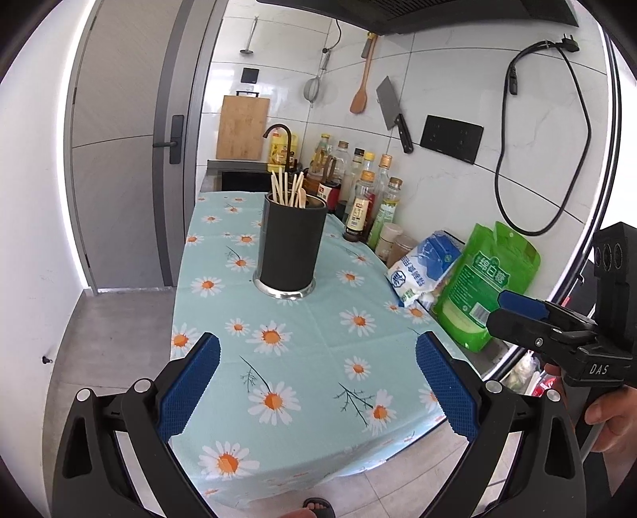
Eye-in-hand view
1. Depth-wise, the spot at (141, 260) or the spot at (239, 414): which comes first?
the spot at (239, 414)
2. Depth-wise, the spot at (531, 273) or the spot at (368, 110): which comes first?
the spot at (531, 273)
3. Depth-wise, the spot at (368, 165) or the spot at (185, 325): which comes first?
the spot at (185, 325)
4. How much distance separates the camera from the spot at (456, 447) in inches?
~36.1in
